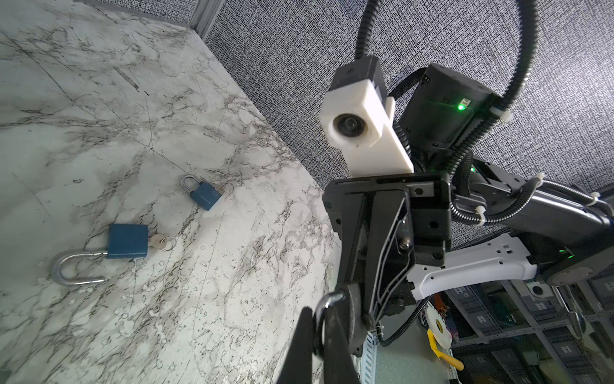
To bring the blue padlock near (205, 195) within the gripper's grasp, should the gripper travel toward the camera image's left side? -> yes
If you crop this photo from the bottom edge upward, is the blue padlock the last of the two to be cut away, compared with the marble? -> no
If the gripper moved a little to the right in this view, would it get closer to the marble? -> no
Would the NumPy slice img[:, img.shape[1] // 2:] include the blue padlock? -> no
Which edge of the marble, left or right as the camera sees it, should a person grab to hold it at the end farthest from the gripper? -> left
